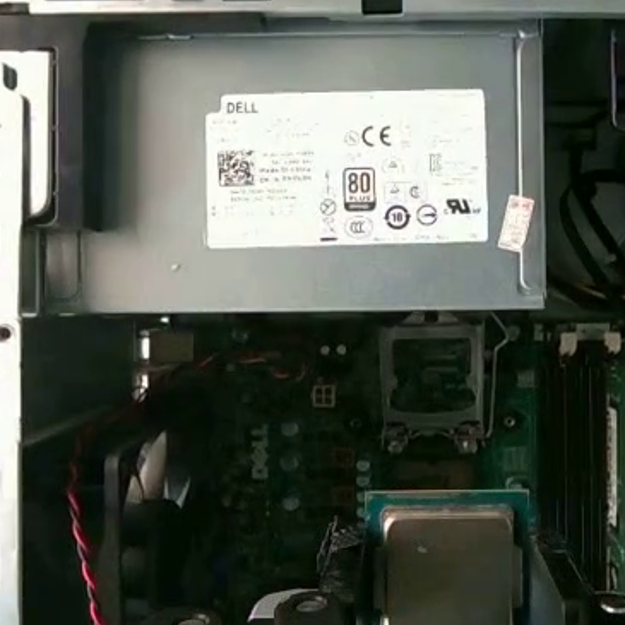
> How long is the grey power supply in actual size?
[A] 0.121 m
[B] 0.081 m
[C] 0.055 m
A
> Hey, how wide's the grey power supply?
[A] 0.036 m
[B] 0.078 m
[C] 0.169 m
B
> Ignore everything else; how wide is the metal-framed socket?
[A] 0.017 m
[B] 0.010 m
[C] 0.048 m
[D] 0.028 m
C
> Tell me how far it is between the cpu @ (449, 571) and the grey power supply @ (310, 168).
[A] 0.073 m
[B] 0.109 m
B
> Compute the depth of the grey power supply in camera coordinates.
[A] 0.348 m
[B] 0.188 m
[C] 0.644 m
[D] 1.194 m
B
